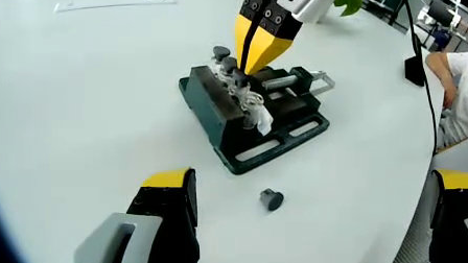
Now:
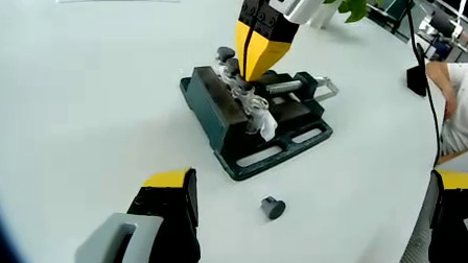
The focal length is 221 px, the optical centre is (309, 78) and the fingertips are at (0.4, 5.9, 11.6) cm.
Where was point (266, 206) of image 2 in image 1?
[265, 198]
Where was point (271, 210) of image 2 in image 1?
[269, 201]
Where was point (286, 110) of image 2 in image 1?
[283, 104]
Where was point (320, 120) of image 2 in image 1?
[316, 113]
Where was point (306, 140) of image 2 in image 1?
[303, 133]
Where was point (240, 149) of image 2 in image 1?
[239, 144]
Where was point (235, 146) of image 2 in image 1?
[234, 141]
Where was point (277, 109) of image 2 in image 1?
[273, 104]
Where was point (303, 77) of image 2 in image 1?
[298, 72]
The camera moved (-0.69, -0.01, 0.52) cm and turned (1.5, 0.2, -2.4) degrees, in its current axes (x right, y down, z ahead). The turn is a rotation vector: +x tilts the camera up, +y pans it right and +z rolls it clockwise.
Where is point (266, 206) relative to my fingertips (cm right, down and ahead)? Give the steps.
In image 1: (265, 198)
Lens distortion: too large to triangulate
Depth by eye: about 15.0 cm
Right of the camera: about -3.3 cm
Down from the camera: about 10.0 cm
Offset = (right, down, depth) - fingertips = (-3.3, 10.0, 15.0) - (0.4, 5.9, 11.6) = (-3.7, 4.1, 3.4) cm
Is that point where the fingertips would close? no
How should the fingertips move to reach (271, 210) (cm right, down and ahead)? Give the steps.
In image 1: (269, 201)
Lens distortion: too large to triangulate
Depth by eye: about 14.6 cm
Right of the camera: about -2.9 cm
Down from the camera: about 10.1 cm
Offset = (right, down, depth) - fingertips = (-2.9, 10.1, 14.6) - (0.4, 5.9, 11.6) = (-3.3, 4.2, 3.0) cm
Is that point where the fingertips would close? no
